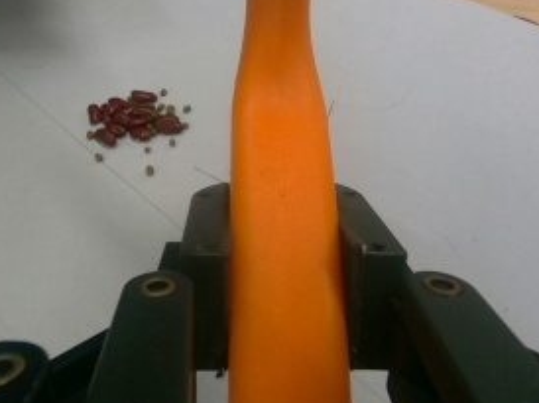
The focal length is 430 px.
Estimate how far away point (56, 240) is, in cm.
22.5
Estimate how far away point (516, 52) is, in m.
0.300
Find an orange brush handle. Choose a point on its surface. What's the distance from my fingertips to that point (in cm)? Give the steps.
Where the fingertips would meet: pixel (269, 219), depth: about 11.2 cm
Orange brush handle: pixel (290, 356), depth: about 7.5 cm
Forward = object depth - fingertip depth = 7.5 - 11.2 = -3.7 cm
Right of the fingertips: about 0.1 cm
Down from the fingertips: about 2.2 cm
Distance = sqrt(forward^2 + right^2 + down^2) = sqrt((-3.7)^2 + 0.1^2 + 2.2^2) = 4.3 cm
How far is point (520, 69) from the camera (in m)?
0.290
